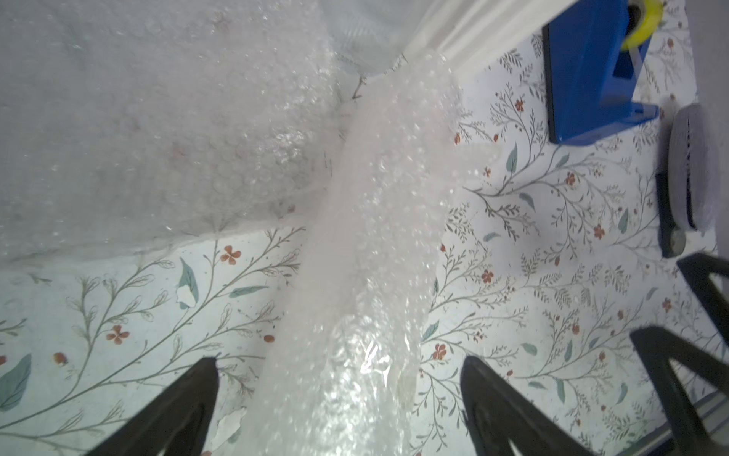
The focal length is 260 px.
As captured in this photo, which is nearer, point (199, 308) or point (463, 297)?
point (199, 308)

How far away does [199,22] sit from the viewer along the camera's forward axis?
0.181 m

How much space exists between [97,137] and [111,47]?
0.197 feet

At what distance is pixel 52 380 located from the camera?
6.02 inches

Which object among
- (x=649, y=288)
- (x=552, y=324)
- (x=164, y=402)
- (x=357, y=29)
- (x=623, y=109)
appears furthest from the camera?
(x=649, y=288)

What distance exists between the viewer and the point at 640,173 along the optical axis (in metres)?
0.347

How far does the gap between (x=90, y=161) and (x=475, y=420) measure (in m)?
0.254

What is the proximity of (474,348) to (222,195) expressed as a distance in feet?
0.864

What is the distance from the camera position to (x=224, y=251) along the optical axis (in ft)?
0.612

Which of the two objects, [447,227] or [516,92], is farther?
[516,92]

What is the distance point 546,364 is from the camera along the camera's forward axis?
291 millimetres

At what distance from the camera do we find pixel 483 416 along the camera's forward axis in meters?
0.086

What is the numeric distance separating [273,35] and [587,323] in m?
0.426

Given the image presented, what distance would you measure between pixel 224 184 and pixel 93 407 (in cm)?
16.4

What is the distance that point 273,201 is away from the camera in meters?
0.198

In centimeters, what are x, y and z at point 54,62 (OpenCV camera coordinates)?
(-20.4, -10.2, 15.3)

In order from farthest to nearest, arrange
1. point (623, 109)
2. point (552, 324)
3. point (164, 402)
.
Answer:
point (552, 324) → point (623, 109) → point (164, 402)

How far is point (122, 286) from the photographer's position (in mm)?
165

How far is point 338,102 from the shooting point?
21.5 cm

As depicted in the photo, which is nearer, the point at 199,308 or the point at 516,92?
the point at 199,308

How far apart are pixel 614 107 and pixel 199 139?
0.368 meters

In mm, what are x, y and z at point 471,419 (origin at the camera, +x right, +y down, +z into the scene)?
(37, 63, 92)

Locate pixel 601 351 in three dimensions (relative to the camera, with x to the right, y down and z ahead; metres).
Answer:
(0.278, 0.136, 0.320)
